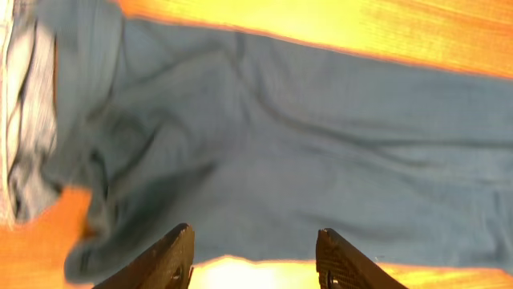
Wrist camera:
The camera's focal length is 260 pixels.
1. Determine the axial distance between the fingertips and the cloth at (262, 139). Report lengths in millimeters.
About 219 millimetres.
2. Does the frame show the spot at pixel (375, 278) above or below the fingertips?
Below.
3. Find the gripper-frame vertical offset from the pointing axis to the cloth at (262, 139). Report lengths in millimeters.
Down 62 millimetres.
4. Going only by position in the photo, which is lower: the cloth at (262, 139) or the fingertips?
The fingertips.
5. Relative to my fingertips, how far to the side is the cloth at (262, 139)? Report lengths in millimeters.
Right 6 millimetres.
